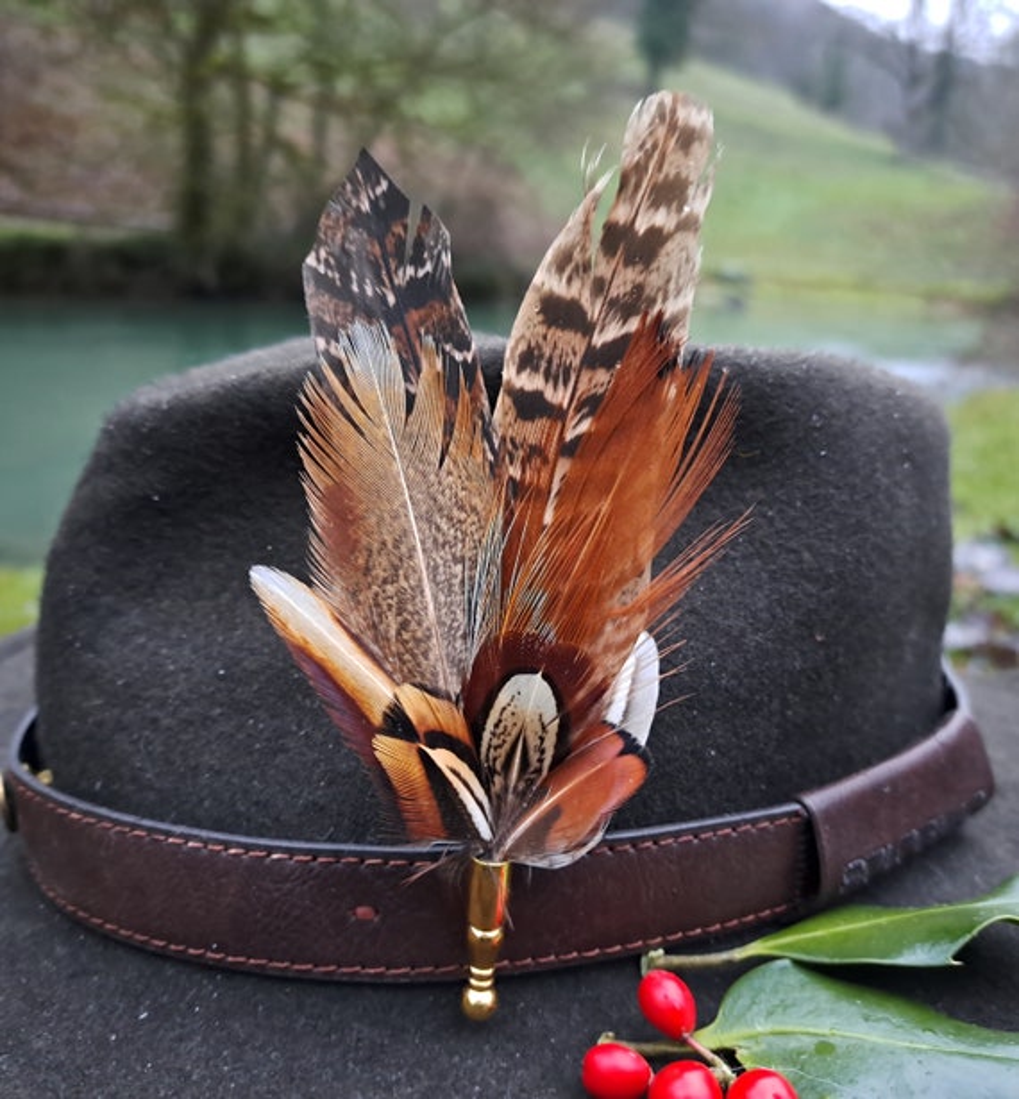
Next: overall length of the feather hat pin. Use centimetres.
15.6cm
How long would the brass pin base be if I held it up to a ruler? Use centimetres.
2.8cm
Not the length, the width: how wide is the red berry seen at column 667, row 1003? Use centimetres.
0.9cm
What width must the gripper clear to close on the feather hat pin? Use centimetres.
7.1cm
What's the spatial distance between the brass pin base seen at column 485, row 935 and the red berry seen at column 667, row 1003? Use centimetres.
3.3cm
